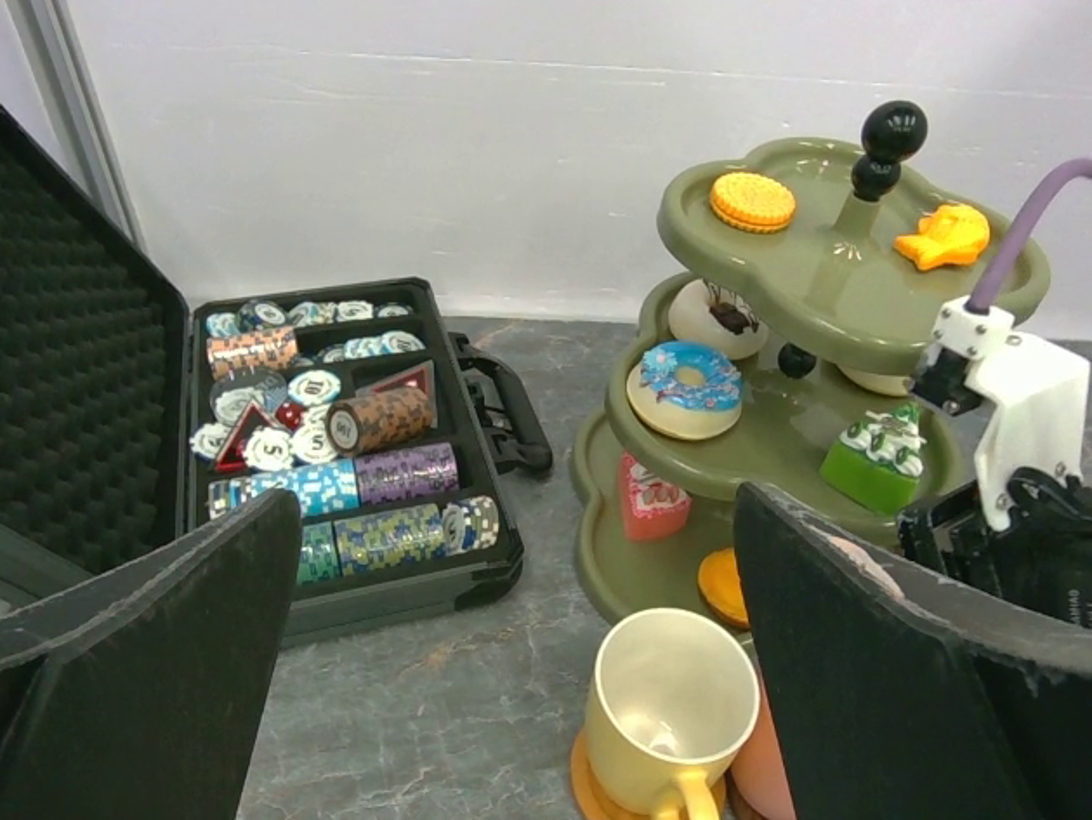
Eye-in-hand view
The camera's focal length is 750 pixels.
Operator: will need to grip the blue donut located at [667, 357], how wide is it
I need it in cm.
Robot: The blue donut located at [667, 357]: about 6.1 cm.
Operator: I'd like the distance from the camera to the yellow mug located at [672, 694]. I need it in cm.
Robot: 41.4 cm.
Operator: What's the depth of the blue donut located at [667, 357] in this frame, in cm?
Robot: It's roughly 45.3 cm from the lens.
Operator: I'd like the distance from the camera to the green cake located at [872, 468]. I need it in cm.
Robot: 40.8 cm.
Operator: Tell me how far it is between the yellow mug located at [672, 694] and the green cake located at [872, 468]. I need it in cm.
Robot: Straight line: 16.5 cm.
